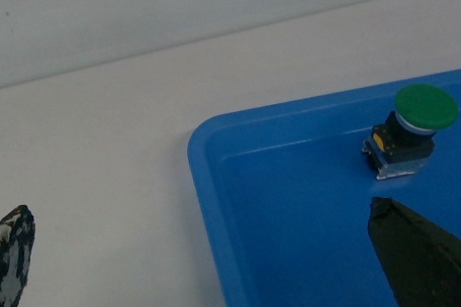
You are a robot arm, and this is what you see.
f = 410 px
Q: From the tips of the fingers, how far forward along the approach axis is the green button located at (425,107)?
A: About 6.3 in.
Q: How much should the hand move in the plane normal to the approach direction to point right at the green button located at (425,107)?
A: 6.2 in to the right, 2.1 in down.
